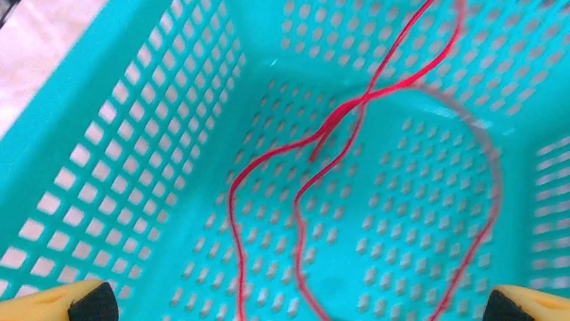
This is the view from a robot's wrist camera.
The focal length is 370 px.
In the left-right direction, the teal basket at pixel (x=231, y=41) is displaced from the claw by 4 cm left.
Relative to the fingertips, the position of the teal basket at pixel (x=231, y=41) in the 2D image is higher.
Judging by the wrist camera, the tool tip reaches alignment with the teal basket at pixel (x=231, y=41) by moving up.
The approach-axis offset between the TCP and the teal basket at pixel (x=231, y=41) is 17 cm.
